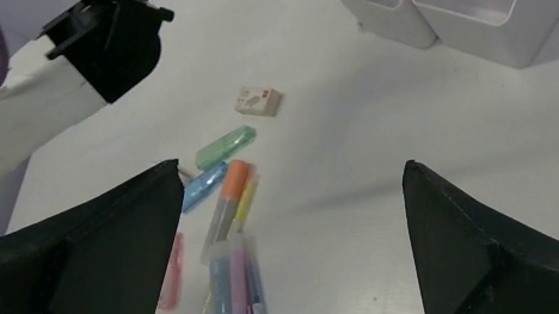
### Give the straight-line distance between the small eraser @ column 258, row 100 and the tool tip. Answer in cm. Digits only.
40.1

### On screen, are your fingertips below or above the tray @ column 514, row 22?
below

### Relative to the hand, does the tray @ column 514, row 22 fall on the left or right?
right

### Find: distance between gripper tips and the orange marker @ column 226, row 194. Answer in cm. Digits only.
37.8

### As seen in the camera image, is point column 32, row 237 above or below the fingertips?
below

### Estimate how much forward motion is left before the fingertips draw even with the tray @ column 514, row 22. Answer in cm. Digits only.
19.2

